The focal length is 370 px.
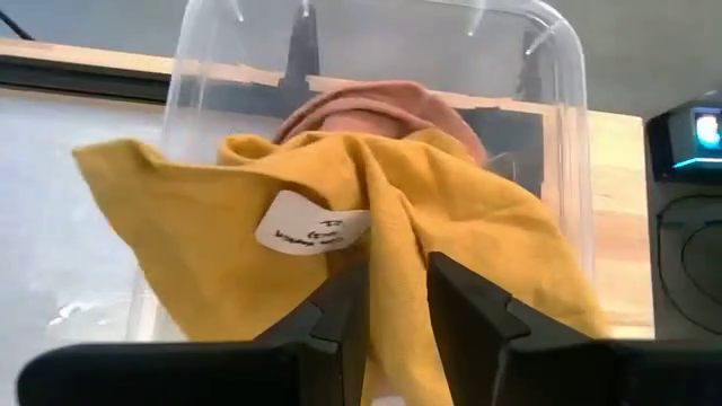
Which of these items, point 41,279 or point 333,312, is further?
point 41,279

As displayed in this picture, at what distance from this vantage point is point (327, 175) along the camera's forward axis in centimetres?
15.5

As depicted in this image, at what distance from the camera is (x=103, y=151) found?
130 millimetres

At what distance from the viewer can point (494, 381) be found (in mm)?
63

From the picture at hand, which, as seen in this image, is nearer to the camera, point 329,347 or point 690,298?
point 329,347

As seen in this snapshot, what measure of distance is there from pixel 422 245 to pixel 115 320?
0.253m

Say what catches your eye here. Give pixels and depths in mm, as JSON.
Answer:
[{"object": "mustard towel", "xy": [337, 193], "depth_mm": 155}]

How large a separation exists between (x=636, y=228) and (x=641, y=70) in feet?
4.649

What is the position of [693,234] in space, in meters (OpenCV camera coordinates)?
(1.083, 0.104, 1.211)

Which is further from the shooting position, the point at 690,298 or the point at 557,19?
the point at 690,298

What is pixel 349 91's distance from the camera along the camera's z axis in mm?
216

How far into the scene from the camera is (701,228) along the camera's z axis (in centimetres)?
121.8

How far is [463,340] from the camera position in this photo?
0.077 meters

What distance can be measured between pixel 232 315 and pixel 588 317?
15.3 cm

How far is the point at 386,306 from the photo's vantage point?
146 mm

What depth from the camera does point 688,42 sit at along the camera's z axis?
4.675 ft

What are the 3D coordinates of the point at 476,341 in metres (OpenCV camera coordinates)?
(0.021, 0.027, 0.070)

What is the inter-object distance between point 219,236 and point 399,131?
11.6 cm
